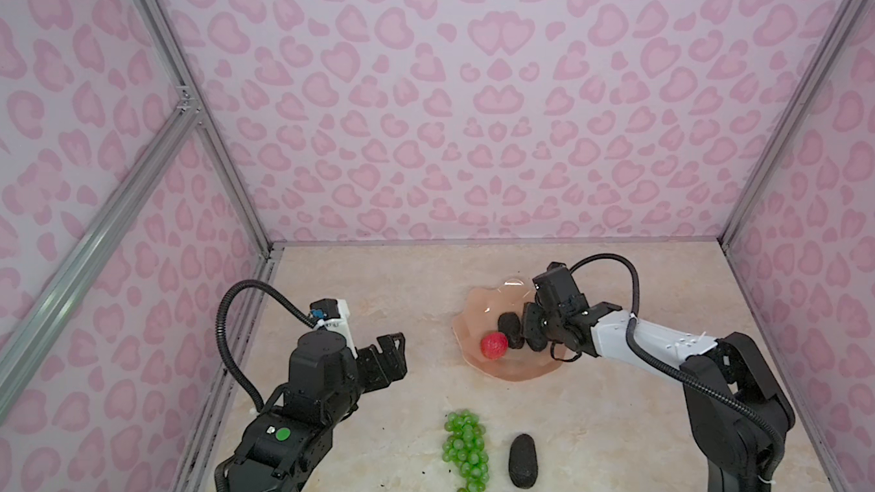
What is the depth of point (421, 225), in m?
1.24
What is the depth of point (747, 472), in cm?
52.8
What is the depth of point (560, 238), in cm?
126.4
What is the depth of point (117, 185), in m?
0.77
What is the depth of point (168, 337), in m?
0.91
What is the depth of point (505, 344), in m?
0.98
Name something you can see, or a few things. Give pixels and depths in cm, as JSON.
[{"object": "green fake grape bunch", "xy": [465, 447], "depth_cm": 85.0}]
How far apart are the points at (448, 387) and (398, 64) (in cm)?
64.0
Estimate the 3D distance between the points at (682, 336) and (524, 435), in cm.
39.6
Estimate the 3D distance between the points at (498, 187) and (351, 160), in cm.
34.2
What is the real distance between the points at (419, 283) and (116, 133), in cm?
63.1
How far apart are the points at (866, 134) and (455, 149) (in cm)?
75.5
